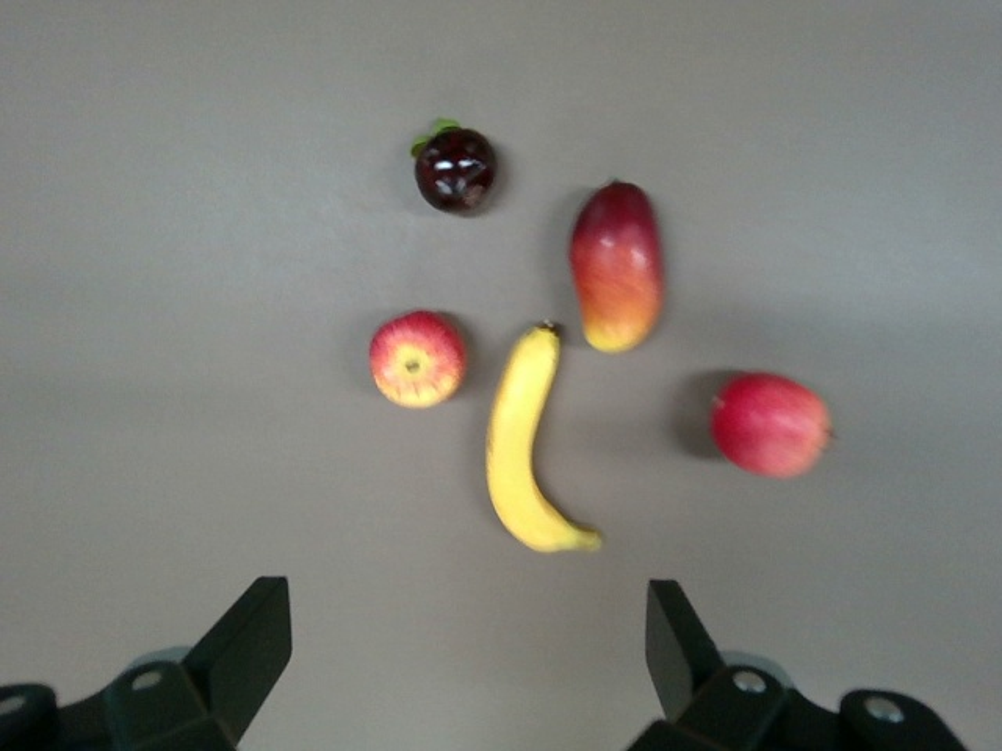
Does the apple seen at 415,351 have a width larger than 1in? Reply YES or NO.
YES.

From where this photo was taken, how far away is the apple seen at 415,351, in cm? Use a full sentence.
Looking through the camera, the apple seen at 415,351 is about 43.7cm away.

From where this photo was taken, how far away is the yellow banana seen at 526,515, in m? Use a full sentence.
Along the camera's viewing axis, the yellow banana seen at 526,515 is 0.485m out.

